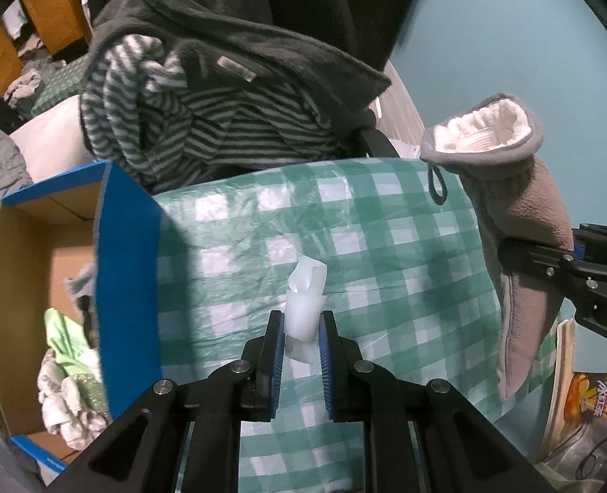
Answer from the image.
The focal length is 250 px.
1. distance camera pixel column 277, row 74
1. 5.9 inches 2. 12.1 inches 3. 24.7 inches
2
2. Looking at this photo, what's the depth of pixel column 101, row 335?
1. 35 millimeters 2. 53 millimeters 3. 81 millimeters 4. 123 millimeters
4
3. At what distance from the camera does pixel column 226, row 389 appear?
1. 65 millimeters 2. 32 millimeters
1
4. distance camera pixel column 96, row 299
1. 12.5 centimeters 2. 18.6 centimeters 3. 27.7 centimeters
1
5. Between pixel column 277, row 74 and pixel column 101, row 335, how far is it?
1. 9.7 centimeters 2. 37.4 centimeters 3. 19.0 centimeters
2
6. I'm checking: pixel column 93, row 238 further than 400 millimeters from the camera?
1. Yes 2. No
2
